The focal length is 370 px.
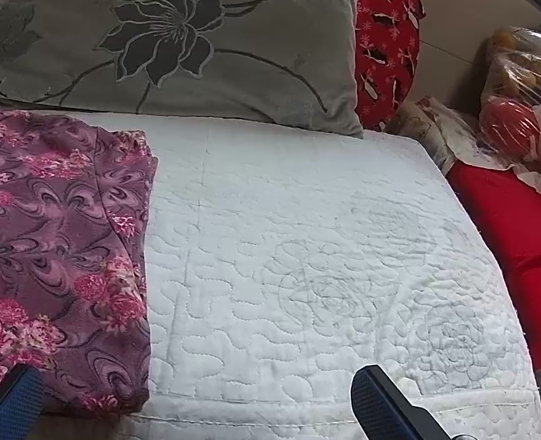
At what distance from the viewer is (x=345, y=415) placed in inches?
8.49

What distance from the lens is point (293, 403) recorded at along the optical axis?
215 mm

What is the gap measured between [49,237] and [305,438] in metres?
0.222

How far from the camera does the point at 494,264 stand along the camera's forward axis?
1.276 feet

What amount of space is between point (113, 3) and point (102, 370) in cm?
49.4

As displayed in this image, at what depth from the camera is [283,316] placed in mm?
266

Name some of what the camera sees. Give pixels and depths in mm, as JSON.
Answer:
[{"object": "red patterned bolster", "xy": [386, 12], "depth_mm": 551}]

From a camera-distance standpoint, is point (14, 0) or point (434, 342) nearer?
point (434, 342)

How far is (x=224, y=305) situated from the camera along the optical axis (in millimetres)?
262

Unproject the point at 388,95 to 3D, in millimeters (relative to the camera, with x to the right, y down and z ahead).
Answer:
(230, -234, 641)

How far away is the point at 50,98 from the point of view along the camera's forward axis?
0.435 meters

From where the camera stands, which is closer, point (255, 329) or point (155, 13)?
point (255, 329)

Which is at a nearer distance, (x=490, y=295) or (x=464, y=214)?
(x=490, y=295)

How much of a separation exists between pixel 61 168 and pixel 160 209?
0.329 feet

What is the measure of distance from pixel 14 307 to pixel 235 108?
0.402 m

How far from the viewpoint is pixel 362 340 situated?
0.265 metres

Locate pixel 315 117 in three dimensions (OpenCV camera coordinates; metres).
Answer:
(0.072, -0.153, 0.531)

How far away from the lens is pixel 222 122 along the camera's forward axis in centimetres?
49.3
